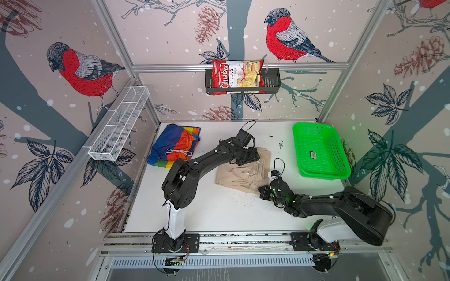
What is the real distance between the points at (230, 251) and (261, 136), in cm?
68.6
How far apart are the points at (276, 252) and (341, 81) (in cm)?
99.3
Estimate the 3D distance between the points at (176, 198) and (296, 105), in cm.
103.3
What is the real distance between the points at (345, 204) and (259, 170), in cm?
47.3
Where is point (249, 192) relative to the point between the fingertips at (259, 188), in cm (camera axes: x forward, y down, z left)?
-2.0, 1.5, 5.1
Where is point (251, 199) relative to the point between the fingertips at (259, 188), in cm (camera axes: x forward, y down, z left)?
-3.3, 4.7, 4.4
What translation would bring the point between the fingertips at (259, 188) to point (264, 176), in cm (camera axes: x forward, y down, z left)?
-1.5, -6.7, -2.6
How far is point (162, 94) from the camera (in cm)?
113.5
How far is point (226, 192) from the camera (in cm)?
90.9
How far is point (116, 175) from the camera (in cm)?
84.5
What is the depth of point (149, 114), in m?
1.20
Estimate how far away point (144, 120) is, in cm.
113.8
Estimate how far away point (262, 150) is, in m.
1.05
